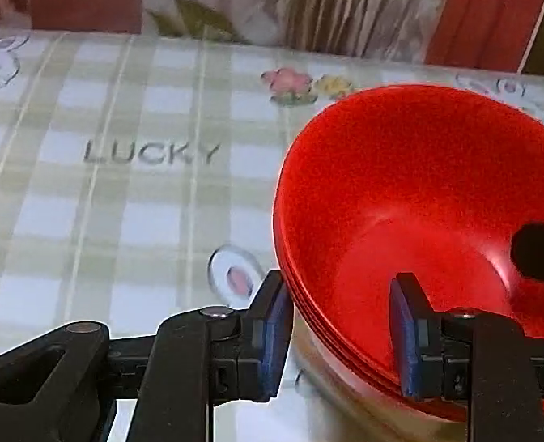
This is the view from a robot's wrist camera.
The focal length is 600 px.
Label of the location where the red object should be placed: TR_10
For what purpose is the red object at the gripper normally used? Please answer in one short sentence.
It is normally used for holding or serving food.
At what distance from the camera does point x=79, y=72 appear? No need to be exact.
47 centimetres
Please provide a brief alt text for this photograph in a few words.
Red bowl at a black robotic gripper
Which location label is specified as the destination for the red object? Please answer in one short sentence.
The specified destination label is TR_10.
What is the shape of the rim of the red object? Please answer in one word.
Round
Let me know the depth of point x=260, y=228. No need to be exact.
38 centimetres
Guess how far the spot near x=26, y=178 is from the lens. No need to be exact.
38 centimetres
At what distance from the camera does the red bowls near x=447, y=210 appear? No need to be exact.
21 centimetres
